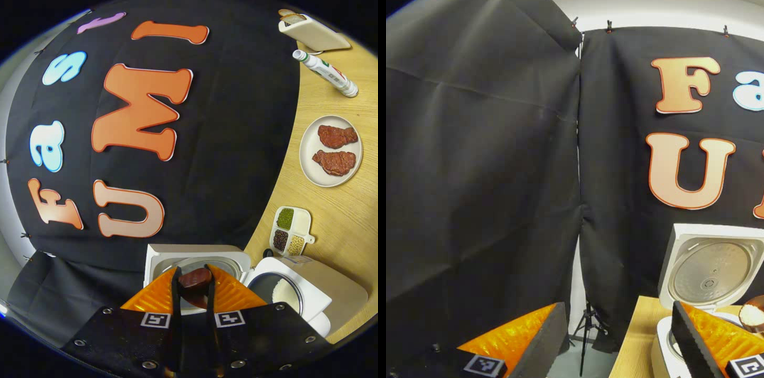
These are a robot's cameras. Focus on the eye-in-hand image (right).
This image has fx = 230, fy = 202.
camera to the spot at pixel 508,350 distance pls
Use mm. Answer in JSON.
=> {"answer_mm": 83}
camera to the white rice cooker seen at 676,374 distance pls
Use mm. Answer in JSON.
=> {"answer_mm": 232}
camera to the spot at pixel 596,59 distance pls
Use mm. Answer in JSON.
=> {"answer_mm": 903}
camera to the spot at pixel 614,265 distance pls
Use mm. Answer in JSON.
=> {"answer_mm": 963}
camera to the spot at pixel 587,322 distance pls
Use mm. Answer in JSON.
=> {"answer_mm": 1036}
